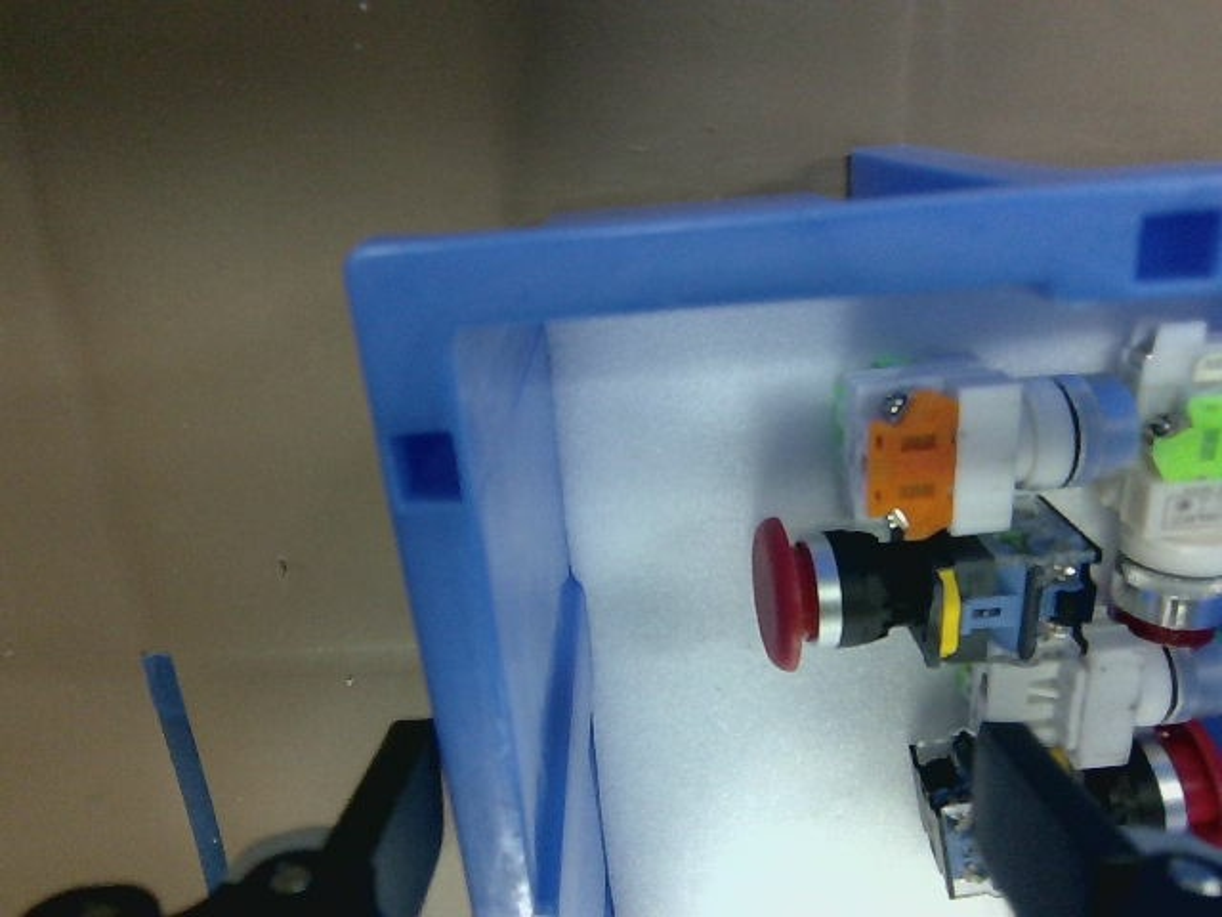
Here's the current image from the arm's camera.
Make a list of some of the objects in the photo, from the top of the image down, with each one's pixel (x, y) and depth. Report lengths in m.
- blue plastic bin: [453, 346]; 0.112 m
- blue tape strip: [165, 690]; 0.294 m

